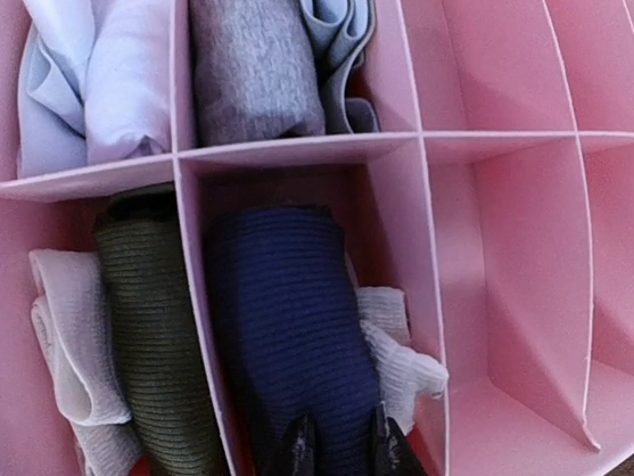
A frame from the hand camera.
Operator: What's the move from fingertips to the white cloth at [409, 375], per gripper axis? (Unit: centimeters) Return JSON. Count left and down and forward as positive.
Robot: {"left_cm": -1.7, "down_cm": -1.3, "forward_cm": 1.0}
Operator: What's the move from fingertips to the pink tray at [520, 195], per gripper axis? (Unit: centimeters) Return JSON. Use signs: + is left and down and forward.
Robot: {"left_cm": -7.1, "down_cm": -4.2, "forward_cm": 7.3}
